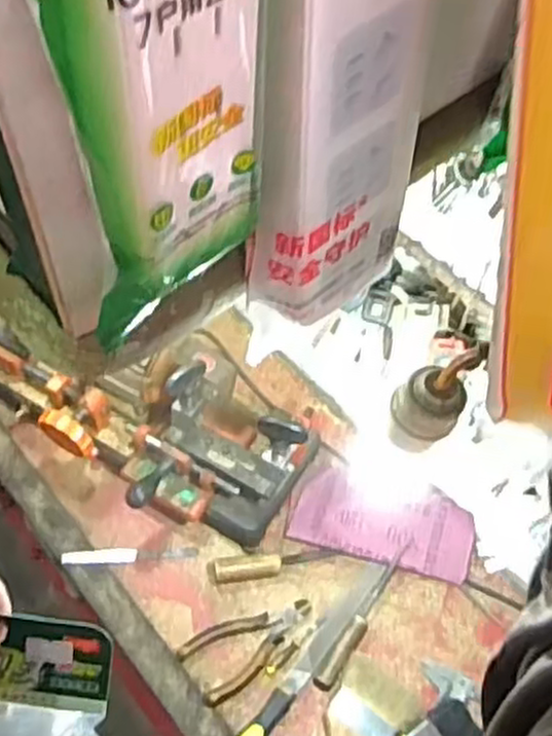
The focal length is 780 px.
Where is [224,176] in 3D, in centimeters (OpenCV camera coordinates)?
(-1.5, -5.5, 22.7)

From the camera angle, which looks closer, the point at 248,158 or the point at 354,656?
the point at 248,158

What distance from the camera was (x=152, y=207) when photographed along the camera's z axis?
212 mm

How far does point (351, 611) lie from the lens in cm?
87.6

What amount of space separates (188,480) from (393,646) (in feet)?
0.958

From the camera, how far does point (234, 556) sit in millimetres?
896

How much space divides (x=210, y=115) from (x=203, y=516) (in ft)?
2.358

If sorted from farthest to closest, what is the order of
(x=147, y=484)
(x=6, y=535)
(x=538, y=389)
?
(x=6, y=535), (x=147, y=484), (x=538, y=389)

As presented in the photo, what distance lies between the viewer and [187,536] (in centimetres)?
92.0

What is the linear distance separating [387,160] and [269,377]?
2.486ft

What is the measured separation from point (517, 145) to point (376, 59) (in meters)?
0.055

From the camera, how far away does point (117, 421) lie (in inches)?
36.41

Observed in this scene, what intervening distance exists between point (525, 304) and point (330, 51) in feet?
0.310

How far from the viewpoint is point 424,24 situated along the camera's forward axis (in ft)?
0.810

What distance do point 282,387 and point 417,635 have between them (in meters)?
0.344

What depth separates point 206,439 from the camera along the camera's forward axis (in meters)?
0.858

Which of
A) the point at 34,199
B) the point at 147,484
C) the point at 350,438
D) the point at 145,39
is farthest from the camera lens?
the point at 350,438

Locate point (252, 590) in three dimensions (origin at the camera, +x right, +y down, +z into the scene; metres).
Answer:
(-0.028, 0.256, 0.892)

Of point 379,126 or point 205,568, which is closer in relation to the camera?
point 379,126

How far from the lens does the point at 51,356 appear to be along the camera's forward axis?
0.294 metres

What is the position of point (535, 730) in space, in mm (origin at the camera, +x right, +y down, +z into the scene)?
(102, 145, 317)

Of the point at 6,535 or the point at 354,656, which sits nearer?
the point at 354,656

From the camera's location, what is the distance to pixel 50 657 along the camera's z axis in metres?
0.344
